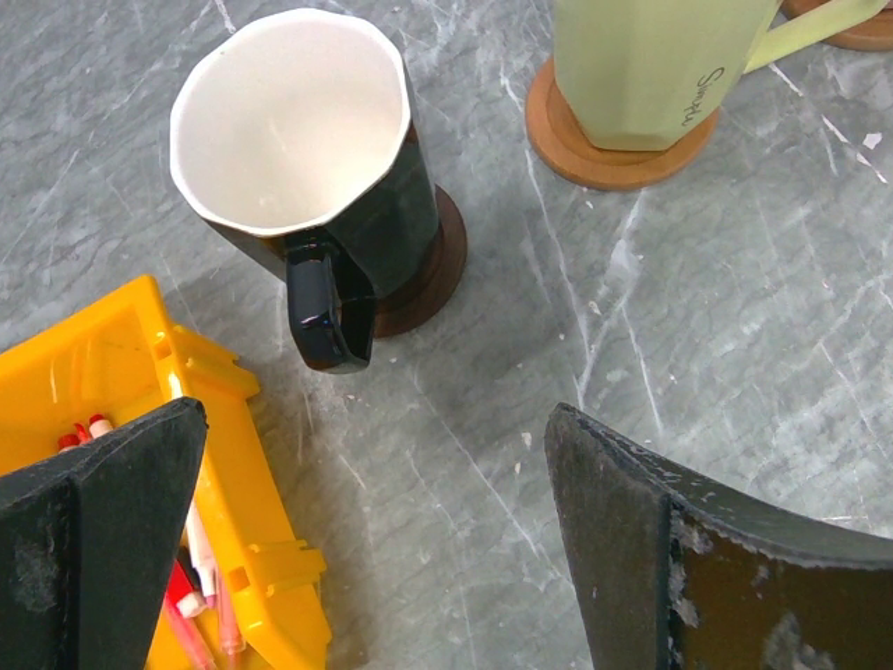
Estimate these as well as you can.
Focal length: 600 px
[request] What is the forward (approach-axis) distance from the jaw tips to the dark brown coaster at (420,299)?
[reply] 114mm
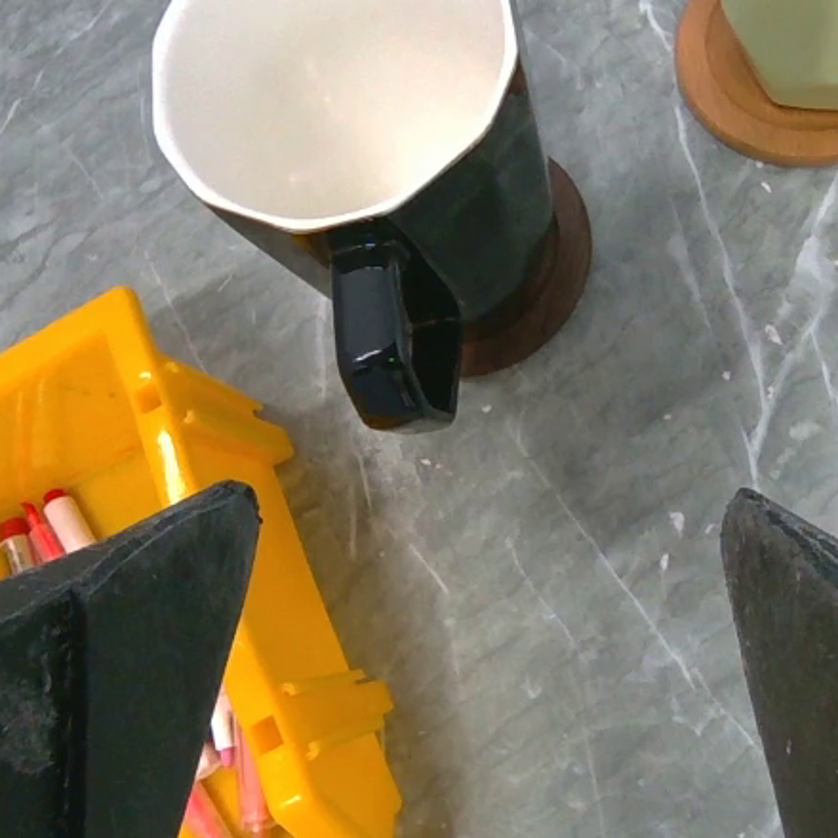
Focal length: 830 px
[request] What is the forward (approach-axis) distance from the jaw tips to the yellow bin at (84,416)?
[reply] 73mm
